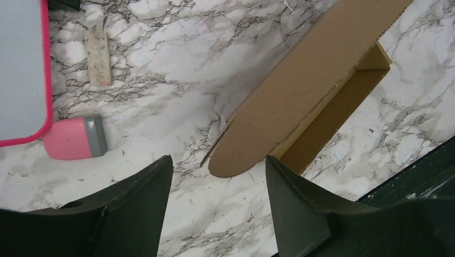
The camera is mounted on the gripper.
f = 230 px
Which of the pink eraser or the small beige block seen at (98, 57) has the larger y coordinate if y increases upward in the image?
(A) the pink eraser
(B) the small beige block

(B) the small beige block

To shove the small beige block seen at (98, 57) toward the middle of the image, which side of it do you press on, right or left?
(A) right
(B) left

(B) left

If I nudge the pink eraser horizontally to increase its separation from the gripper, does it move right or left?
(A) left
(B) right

(A) left

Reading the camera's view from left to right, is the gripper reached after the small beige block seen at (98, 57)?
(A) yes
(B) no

(A) yes

